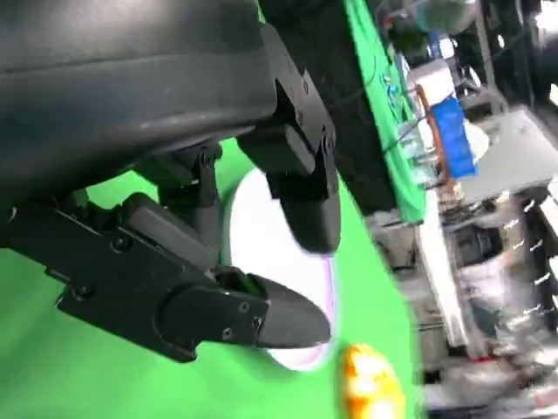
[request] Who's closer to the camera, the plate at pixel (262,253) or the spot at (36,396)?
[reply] spot at (36,396)
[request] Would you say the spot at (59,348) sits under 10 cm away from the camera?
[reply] No.
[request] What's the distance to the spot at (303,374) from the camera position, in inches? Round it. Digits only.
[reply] 14
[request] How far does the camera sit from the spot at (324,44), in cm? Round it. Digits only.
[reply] 78
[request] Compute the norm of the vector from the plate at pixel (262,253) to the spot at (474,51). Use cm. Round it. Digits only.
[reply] 580
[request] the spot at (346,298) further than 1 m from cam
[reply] No.
